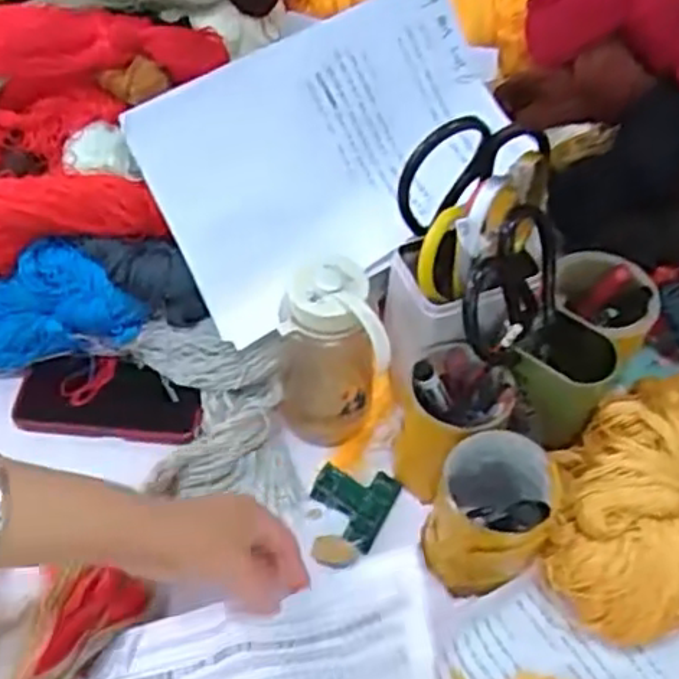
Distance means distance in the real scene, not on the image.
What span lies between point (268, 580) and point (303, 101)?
1.304 feet

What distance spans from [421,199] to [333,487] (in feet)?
0.822

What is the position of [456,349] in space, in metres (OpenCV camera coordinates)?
(0.093, 0.008, 0.644)

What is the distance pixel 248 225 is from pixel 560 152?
292mm

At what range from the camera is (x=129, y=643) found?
0.587 m

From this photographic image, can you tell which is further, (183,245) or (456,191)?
(183,245)

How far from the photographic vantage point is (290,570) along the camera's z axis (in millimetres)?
593

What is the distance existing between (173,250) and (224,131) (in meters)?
0.110

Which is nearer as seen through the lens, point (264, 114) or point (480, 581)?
point (480, 581)

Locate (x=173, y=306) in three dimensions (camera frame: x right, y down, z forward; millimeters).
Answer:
(-148, -30, 721)

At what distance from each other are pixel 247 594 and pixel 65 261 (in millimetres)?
328

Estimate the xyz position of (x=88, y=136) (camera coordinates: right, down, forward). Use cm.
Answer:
(-21.3, -17.3, 68.8)

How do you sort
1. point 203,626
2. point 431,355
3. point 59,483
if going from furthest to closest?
point 431,355 → point 203,626 → point 59,483

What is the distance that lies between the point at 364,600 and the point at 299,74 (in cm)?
43.2

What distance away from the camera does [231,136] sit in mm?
695

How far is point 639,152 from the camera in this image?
28.77 inches

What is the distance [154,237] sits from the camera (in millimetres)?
692

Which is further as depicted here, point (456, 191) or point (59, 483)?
point (456, 191)

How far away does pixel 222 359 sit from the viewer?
70.3cm

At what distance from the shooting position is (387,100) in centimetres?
70.5

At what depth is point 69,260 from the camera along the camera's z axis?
704mm

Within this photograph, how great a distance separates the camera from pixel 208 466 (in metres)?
0.685

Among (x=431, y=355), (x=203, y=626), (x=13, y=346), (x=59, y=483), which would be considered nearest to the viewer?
(x=59, y=483)
